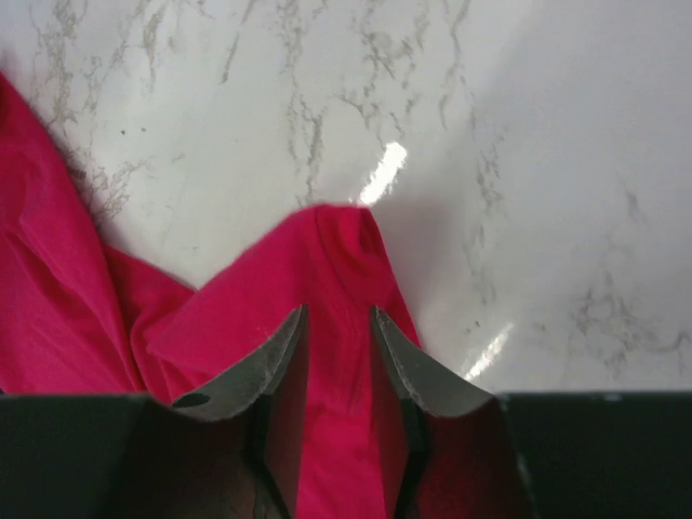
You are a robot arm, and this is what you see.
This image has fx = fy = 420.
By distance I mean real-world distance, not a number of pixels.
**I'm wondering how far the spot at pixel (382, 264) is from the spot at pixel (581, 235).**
8.8 centimetres

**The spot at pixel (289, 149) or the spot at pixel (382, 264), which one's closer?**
The spot at pixel (382, 264)

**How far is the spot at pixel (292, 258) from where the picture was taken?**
19.6 centimetres

